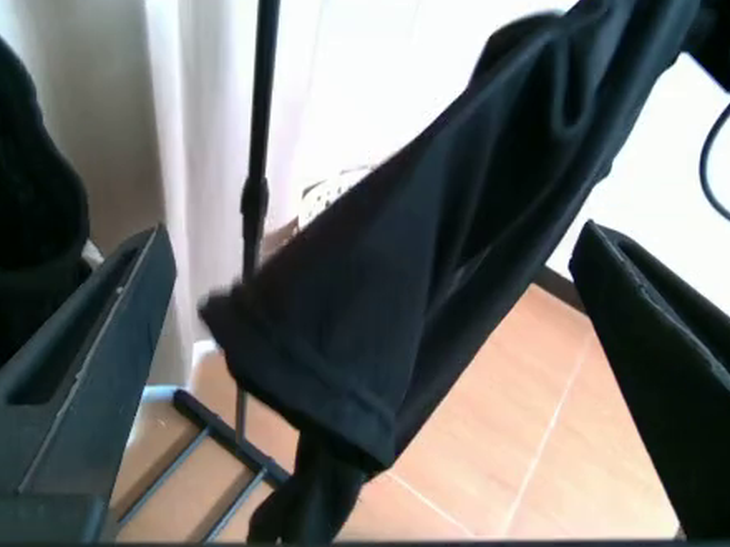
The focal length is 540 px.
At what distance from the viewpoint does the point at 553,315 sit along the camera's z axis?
1728 millimetres

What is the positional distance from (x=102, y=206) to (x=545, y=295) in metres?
1.41

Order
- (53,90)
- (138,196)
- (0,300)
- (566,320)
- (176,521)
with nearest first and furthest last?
(0,300)
(53,90)
(138,196)
(176,521)
(566,320)

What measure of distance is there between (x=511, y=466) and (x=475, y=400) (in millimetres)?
190

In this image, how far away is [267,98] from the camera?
1.742 feet

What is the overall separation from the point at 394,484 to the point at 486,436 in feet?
0.94

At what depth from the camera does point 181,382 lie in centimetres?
127.6

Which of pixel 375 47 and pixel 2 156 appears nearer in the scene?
pixel 2 156

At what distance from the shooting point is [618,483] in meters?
1.39

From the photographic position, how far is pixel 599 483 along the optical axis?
1.38 meters

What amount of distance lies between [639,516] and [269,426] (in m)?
0.92

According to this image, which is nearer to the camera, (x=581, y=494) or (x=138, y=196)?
(x=138, y=196)

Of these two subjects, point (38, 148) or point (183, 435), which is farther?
point (183, 435)

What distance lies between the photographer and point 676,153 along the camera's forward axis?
1.33 m

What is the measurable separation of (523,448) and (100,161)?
119.8cm

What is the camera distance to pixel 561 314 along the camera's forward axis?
1.74m

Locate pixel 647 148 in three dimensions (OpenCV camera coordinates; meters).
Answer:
(0.698, -0.312, 1.361)

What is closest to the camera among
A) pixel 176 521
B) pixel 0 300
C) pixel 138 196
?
pixel 0 300

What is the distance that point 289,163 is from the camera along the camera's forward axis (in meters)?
0.99

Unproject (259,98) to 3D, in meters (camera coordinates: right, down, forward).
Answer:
(-0.106, -0.175, 0.529)

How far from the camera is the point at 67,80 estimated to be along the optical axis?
579 millimetres

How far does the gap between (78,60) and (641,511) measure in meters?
1.50

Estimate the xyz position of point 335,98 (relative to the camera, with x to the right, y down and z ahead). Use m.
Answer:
(-0.055, -0.315, 0.960)
